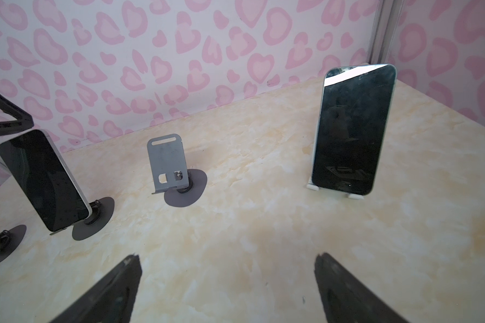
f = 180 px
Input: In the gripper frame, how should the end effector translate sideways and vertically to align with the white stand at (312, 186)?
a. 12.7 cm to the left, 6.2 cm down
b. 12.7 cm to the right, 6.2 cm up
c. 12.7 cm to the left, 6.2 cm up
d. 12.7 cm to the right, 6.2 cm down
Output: d
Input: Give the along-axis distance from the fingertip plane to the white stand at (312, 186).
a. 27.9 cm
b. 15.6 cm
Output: b
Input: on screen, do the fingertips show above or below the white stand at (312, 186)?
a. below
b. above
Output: a
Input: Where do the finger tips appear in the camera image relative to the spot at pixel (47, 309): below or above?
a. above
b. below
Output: a
